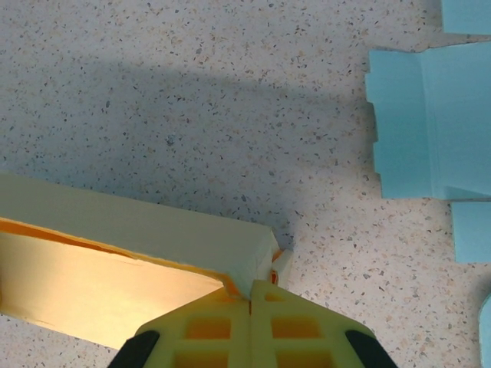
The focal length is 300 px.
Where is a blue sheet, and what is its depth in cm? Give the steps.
Position in the image: (430, 96)
Edge pixels: (428, 50), (428, 196)
Size in the image = 196 − 50 = 146 px
Real size ≈ 9.7 cm
Depth = focal length × real size ÷ size in the image = 300 × 9.7 ÷ 146 = 19.9 cm
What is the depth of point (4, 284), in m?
0.122
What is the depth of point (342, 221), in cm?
20.2
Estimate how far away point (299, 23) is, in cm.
21.5
